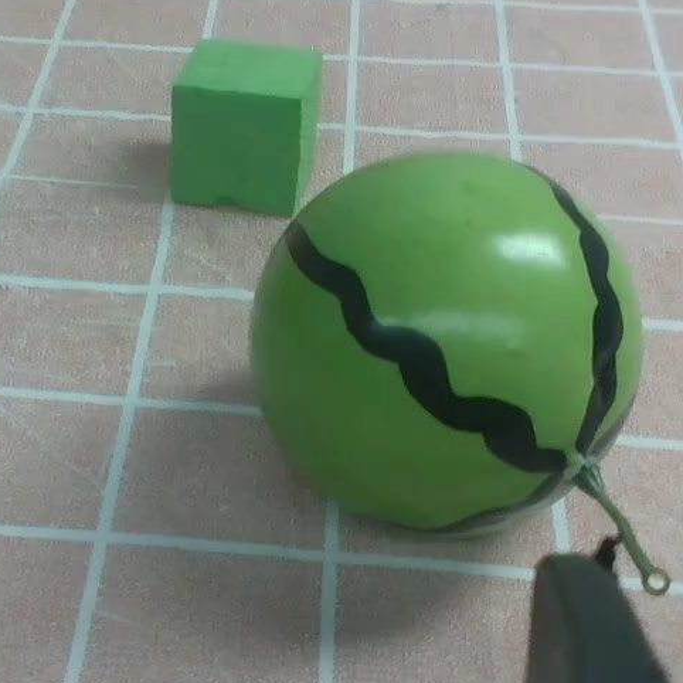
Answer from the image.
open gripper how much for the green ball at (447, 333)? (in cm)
The width across the green ball at (447, 333) works out to 7.5cm.
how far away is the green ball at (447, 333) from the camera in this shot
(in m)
From the viewpoint of this photo, the green ball at (447, 333) is 0.228m away.
